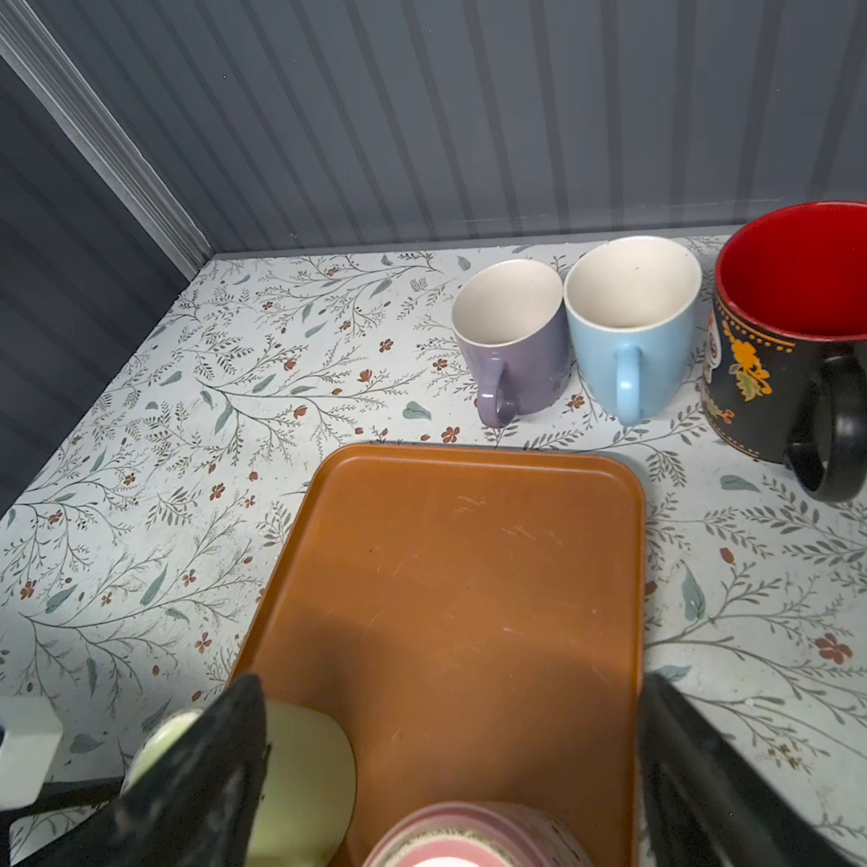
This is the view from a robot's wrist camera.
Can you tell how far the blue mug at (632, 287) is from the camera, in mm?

347

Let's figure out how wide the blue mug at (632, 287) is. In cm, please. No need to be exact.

8

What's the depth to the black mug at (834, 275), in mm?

301

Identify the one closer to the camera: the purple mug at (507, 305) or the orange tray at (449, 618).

orange tray

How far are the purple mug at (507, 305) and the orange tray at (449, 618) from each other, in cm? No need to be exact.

23

